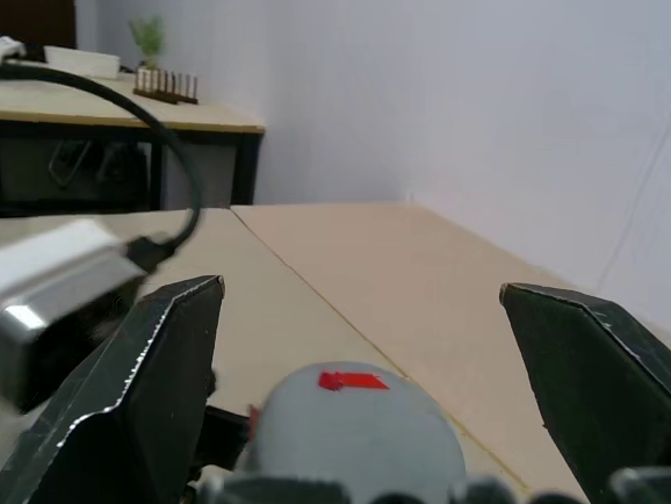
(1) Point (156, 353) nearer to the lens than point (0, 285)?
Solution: Yep
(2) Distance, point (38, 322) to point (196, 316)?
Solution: 2.2in
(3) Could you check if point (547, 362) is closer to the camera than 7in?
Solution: Yep
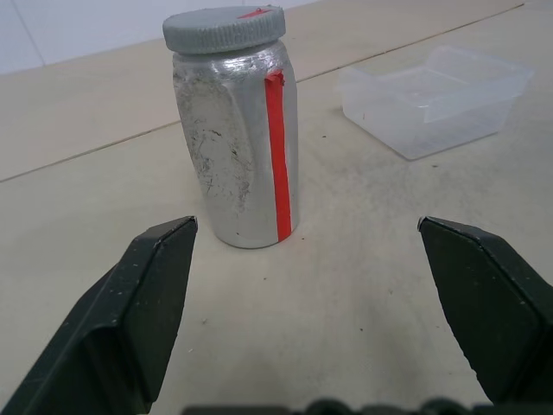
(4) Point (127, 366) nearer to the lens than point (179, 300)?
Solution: Yep
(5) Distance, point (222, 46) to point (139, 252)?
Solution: 3.5in
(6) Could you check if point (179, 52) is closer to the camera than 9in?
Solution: Yep
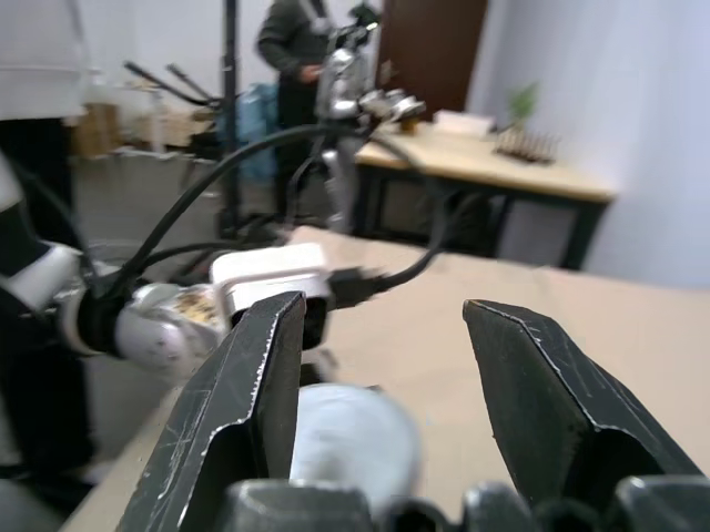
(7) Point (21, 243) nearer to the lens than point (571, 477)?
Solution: Nope
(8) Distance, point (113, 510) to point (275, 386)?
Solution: 11.1in
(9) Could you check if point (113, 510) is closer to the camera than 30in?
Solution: Yep
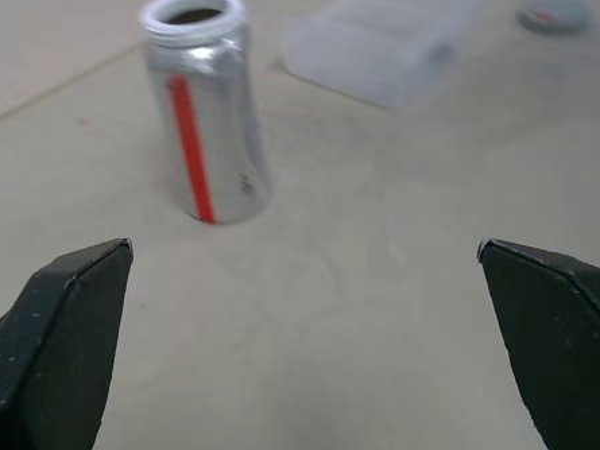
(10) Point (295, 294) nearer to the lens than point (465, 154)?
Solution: Yep
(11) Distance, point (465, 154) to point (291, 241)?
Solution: 4.3in
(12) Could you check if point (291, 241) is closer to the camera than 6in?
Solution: Nope
